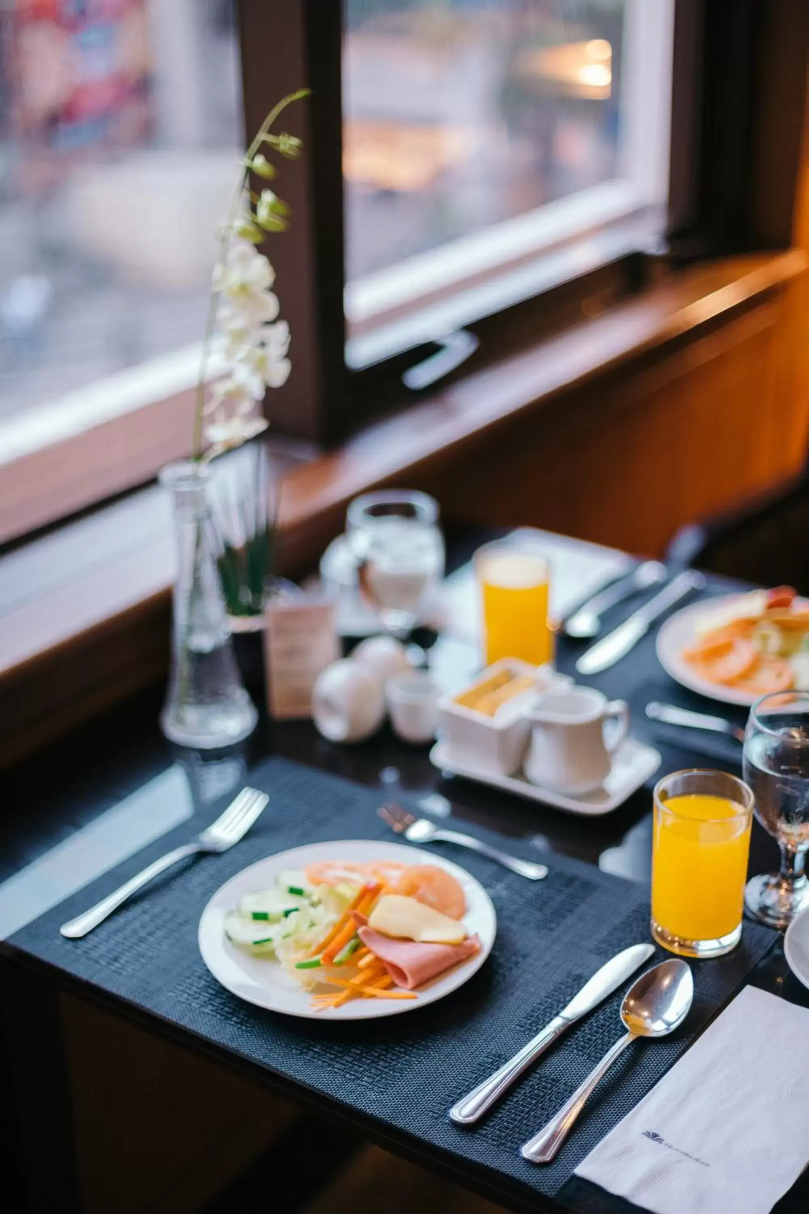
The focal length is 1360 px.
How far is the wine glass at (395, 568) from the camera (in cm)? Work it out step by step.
Endpoints: (398, 489), (399, 629)
True size: about 16.7 cm
Size in pixels = sqrt((399 - 398)^2 + (629 - 489)^2) = 140 px
Distance from the camera = focal length * true size / size in pixels = 1360 * 16.7 / 140 = 162.2 cm
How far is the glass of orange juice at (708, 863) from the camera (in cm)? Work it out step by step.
Endpoints: (704, 769), (698, 958)
True size: about 15.1 cm
Size in pixels = sqrt((704 - 698)^2 + (958 - 769)^2) = 189 px
Distance from the camera = focal length * true size / size in pixels = 1360 * 15.1 / 189 = 108.7 cm
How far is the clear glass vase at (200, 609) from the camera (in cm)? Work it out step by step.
Endpoints: (200, 464), (200, 751)
True size: about 30.0 cm
Size in pixels = 751 - 464 = 287 px
Distance from the camera = focal length * true size / size in pixels = 1360 * 30.0 / 287 = 142.2 cm
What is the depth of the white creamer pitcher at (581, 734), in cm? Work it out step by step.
Endpoints: (575, 685), (575, 796)
True size: about 10.6 cm
Size in pixels = 796 - 685 = 111 px
Distance from the camera = focal length * true size / size in pixels = 1360 * 10.6 / 111 = 129.9 cm
